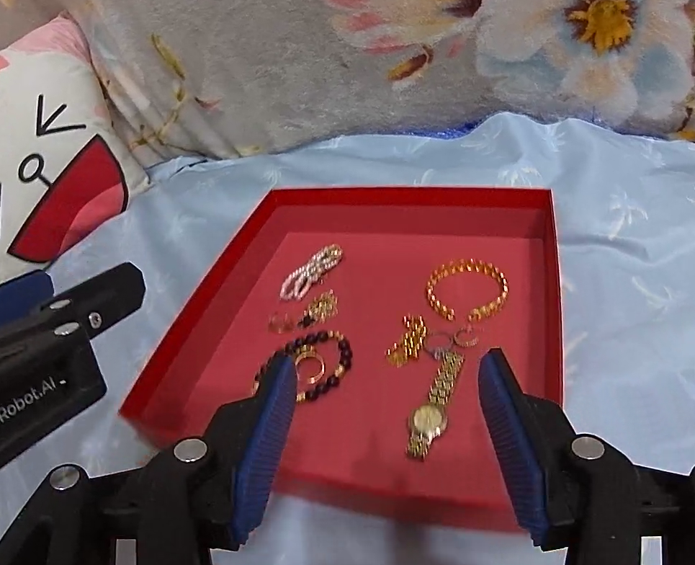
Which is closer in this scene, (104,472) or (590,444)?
(590,444)

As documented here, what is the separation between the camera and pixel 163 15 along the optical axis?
41.6 centimetres

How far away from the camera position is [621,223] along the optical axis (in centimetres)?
30.7

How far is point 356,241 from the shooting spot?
389mm

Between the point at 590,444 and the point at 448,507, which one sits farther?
the point at 448,507

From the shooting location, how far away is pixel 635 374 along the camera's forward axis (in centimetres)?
23.1

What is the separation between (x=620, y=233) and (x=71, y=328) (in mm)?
355

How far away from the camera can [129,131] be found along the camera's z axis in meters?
0.594

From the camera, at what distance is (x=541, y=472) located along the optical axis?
2.79 inches

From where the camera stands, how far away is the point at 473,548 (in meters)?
0.190

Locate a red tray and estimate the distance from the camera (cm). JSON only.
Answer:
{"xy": [212, 303], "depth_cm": 32.5}

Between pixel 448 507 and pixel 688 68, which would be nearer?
pixel 448 507

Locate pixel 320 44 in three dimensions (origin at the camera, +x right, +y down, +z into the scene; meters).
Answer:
(-0.032, -0.245, 0.415)

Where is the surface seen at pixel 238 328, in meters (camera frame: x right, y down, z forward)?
(-0.086, 0.037, 0.342)

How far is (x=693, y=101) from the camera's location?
328 mm

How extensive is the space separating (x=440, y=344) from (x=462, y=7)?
0.984 ft

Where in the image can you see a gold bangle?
(468, 288)

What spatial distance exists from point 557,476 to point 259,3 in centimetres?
46.9

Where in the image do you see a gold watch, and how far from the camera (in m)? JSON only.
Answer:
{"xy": [436, 411], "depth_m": 0.248}

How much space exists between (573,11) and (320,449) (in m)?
0.406

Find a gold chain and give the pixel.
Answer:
(407, 339)
